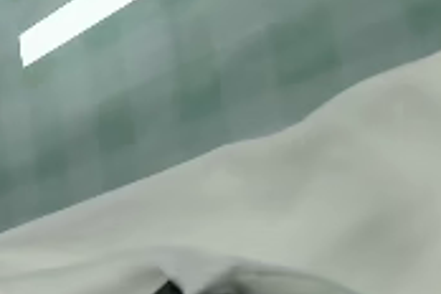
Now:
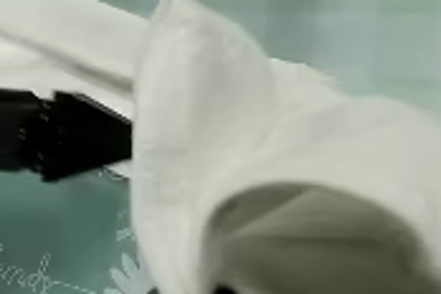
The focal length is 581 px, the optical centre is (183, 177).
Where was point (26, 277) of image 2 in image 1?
out of view
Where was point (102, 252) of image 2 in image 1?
out of view
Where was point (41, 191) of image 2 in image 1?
out of view
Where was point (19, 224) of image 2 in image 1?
out of view
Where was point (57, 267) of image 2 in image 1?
out of view
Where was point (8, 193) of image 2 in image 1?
out of view
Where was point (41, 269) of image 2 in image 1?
out of view
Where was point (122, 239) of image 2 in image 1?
out of view
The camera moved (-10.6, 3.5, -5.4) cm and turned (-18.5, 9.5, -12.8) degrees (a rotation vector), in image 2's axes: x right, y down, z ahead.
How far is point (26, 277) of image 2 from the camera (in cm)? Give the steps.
Match in image 1: out of view, so can't triangulate
Depth ≈ 58.1 cm
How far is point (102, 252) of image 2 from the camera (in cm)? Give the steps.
Match in image 1: out of view, so can't triangulate
Depth ≈ 52.7 cm
